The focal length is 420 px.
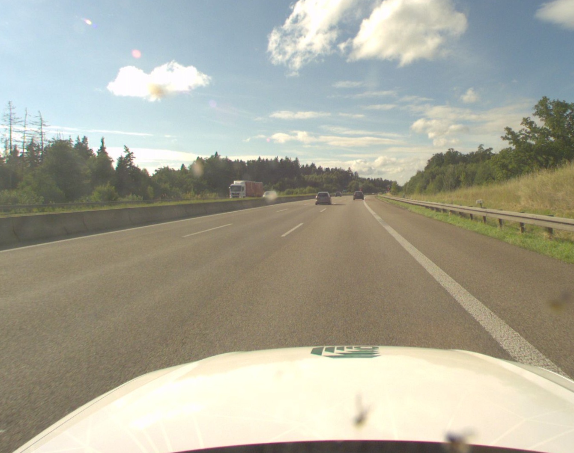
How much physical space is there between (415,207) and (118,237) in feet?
73.5

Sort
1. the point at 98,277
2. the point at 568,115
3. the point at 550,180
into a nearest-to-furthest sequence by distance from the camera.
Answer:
the point at 98,277
the point at 550,180
the point at 568,115

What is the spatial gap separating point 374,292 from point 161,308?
9.59 feet

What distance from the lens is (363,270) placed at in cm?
783

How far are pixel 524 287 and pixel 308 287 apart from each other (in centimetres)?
328

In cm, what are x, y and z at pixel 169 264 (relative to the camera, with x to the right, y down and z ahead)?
(-243, 77, 936)

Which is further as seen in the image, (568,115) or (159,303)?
(568,115)

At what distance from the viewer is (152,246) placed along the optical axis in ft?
41.2

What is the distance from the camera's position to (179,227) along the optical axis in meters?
18.9

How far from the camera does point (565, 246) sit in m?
9.11

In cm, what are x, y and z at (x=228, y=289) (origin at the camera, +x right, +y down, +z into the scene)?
(-86, 95, 672)

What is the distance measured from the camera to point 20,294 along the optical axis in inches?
278

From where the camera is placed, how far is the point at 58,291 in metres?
7.17

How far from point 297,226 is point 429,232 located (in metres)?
6.16

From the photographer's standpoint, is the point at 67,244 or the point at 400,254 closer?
the point at 400,254

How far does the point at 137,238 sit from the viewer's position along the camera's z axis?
14.6 metres

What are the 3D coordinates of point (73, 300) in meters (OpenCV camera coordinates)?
(-2.99, 1.01, 6.50)

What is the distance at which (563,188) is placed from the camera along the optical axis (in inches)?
653

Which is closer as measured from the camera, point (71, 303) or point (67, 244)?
point (71, 303)

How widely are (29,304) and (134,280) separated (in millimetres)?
1656

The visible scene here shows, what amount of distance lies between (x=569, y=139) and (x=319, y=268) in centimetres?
6340

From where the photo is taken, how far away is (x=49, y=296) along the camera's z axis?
6885mm

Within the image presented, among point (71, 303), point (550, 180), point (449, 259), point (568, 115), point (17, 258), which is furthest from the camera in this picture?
point (568, 115)
